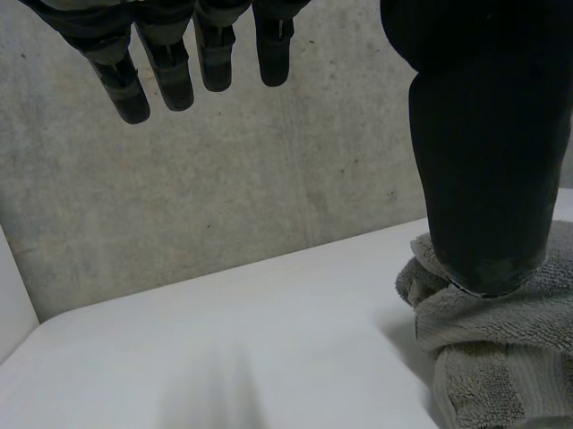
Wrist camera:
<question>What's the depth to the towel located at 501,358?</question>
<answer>9.5 in</answer>
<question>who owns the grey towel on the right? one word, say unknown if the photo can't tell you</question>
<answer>Unknown</answer>
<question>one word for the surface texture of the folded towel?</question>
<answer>Fuzzy</answer>
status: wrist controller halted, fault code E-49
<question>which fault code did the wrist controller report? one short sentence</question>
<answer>The wrist controller reported fault code E-49.</answer>
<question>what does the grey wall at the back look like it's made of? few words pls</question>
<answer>Bare concrete</answer>
